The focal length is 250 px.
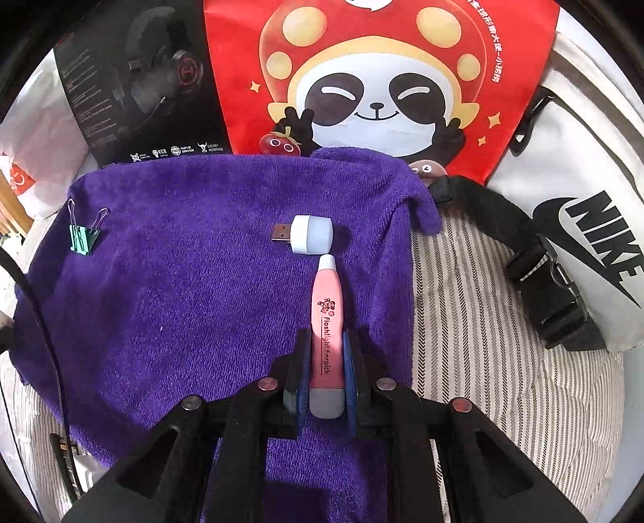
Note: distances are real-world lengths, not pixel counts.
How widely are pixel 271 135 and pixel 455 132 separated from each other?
136mm

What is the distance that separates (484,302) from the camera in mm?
147

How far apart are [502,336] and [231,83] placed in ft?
0.85

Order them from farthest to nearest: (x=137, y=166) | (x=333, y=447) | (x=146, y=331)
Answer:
(x=137, y=166) > (x=146, y=331) > (x=333, y=447)

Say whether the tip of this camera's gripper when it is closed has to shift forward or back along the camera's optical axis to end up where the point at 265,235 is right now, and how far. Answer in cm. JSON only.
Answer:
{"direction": "forward", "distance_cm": 2.7}

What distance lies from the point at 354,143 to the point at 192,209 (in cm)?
13.0

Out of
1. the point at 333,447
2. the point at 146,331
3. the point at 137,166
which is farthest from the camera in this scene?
the point at 137,166

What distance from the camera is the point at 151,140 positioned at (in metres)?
0.17

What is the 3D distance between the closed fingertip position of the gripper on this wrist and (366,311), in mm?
26

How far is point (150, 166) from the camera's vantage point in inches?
6.09

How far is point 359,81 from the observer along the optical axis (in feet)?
0.39

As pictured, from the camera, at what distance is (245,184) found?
0.516ft

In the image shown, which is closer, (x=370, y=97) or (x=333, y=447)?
(x=333, y=447)

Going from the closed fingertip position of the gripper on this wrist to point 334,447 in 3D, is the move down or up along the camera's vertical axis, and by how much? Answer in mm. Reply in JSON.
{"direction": "down", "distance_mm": 49}

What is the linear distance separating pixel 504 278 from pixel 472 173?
0.09 meters

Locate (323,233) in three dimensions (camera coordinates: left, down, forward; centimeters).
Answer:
(0.2, -2.2, 13.6)

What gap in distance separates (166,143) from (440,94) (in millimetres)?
242

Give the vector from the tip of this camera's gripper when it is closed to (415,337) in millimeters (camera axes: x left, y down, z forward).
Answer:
(-51, 1, 6)

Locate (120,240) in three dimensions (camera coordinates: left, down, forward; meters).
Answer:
(0.176, -0.028, 0.155)

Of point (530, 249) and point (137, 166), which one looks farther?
point (137, 166)

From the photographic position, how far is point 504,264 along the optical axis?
0.534ft

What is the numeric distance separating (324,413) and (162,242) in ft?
0.52

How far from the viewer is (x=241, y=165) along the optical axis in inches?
5.96

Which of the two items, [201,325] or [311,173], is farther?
[311,173]

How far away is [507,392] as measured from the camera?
11.6cm

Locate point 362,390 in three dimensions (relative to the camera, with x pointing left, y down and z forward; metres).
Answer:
(-0.011, 0.037, 0.072)

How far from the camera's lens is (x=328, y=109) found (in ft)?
0.45
